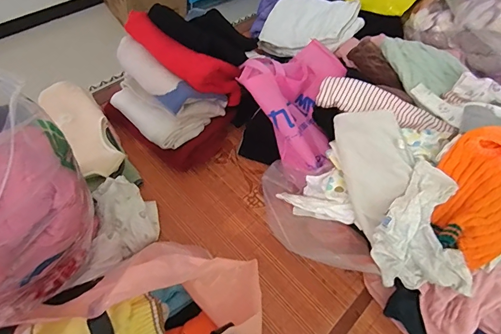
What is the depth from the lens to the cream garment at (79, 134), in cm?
89.2
